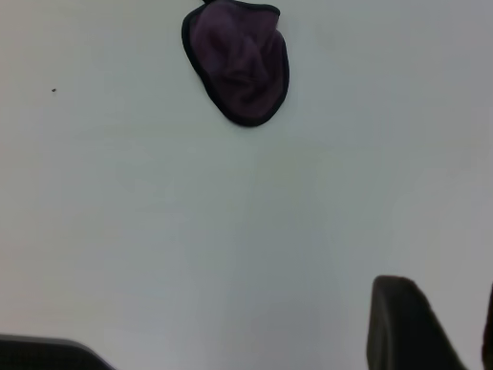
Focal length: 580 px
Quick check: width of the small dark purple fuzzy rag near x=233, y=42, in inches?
Roughly 4.9 in.
